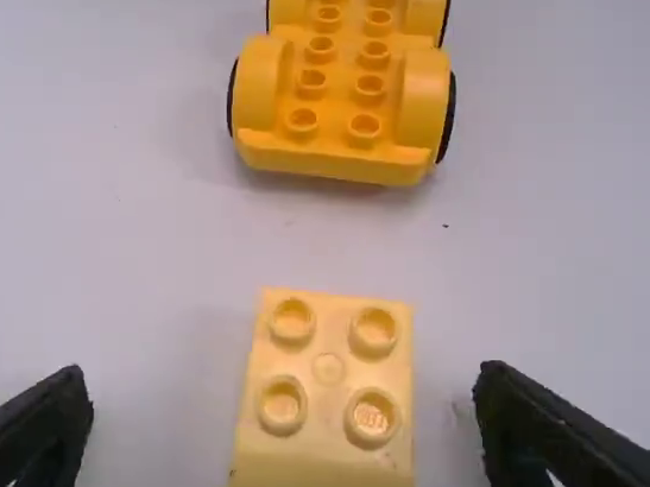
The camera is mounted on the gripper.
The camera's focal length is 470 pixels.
Report the horizontal and vertical correction that brings the gripper in line with the small block at (328, 371). I need it in millimeters. 8mm to the right and 9mm up to line up with the small block at (328, 371).
camera to the small block at (328, 371) distance pls
I need it in millimeters. I'd estimate 87mm.
